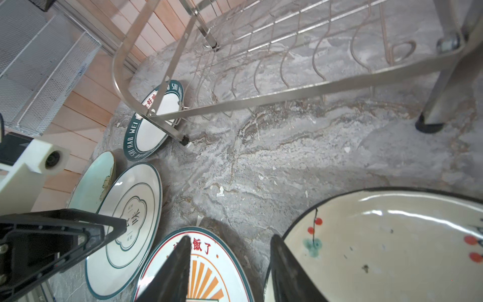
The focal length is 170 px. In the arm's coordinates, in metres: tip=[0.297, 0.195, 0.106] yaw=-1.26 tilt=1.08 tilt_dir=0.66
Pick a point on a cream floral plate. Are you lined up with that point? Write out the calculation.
Cream floral plate: pixel (378, 244)
Spot straight below the gripper: (287, 248)
Offset right in the picture ≈ 0.075 m
Offset up in the picture ≈ 0.003 m
Picture right, in the arm's axes = (cos(yaw), sin(yaw)) = (cos(-1.26), sin(-1.26)) = (0.306, -0.952)
Picture up, in the arm's axes = (-sin(yaw), cos(yaw)) = (0.952, 0.306)
Move = offset right · picture right + offset up · picture up = 0.075 · (0.306, -0.952) + 0.003 · (0.952, 0.306) = (0.026, -0.070) m
New position = tip + move = (0.297, 0.195) + (0.026, -0.070) = (0.323, 0.125) m
Distance to move = √(0.026² + (-0.070)²) = 0.075 m
Lined up (within 0.02 m)? 0.075 ≥ 0.02, so no
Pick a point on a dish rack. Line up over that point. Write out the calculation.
Dish rack: pixel (245, 45)
Spot straight below the gripper: (287, 248)
Offset right in the picture ≈ -0.031 m
Offset up in the picture ≈ 0.344 m
Picture right, in the arm's axes = (cos(yaw), sin(yaw)) = (cos(-1.26), sin(-1.26)) = (0.306, -0.952)
Picture up, in the arm's axes = (-sin(yaw), cos(yaw)) = (0.952, 0.306)
Move = offset right · picture right + offset up · picture up = -0.031 · (0.306, -0.952) + 0.344 · (0.952, 0.306) = (0.318, 0.135) m
New position = tip + move = (0.297, 0.195) + (0.318, 0.135) = (0.615, 0.330) m
Distance to move = √(0.318² + 0.135²) = 0.345 m
Lined up already (within 0.02 m)? 0.345 ≥ 0.02, so no
